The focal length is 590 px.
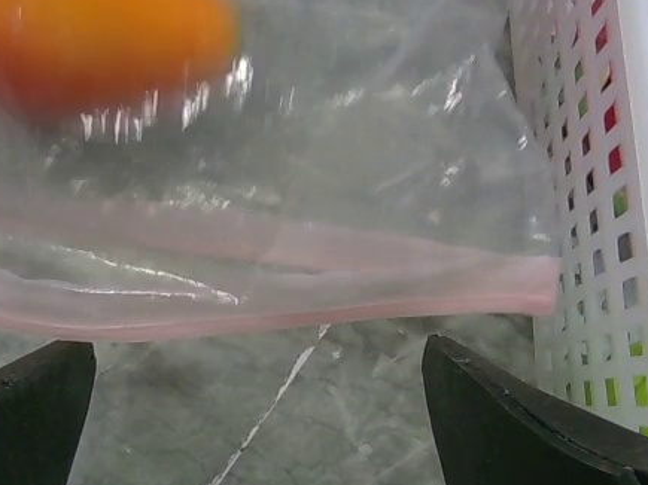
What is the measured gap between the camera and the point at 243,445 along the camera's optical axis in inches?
6.96

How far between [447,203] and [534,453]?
0.136 meters

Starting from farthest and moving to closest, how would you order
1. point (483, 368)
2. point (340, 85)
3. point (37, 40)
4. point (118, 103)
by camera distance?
point (340, 85)
point (118, 103)
point (37, 40)
point (483, 368)

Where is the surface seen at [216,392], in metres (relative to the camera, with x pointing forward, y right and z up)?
(0.179, -0.034, -0.047)

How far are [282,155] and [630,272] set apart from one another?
116 mm

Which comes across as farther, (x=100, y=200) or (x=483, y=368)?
(x=100, y=200)

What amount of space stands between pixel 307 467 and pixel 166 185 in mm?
102

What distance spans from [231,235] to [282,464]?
0.075 metres

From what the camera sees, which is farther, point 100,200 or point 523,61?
point 523,61

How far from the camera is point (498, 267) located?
209mm

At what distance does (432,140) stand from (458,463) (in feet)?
0.424

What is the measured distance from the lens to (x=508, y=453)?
0.097 meters

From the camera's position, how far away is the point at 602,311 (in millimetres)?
147

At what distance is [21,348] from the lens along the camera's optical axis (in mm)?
169

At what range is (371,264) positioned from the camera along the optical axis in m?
0.202

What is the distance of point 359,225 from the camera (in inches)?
8.07

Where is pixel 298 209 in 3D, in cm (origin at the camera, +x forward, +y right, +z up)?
(20.2, -0.9, 1.1)

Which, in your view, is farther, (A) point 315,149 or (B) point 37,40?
(A) point 315,149

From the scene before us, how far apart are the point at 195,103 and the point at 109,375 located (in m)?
0.096

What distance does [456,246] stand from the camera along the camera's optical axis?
0.211 meters

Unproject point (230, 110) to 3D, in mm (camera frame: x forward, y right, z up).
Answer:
(205, -33, 46)

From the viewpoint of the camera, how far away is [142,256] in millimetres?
185

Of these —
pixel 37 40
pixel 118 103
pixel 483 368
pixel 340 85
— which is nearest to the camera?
pixel 483 368
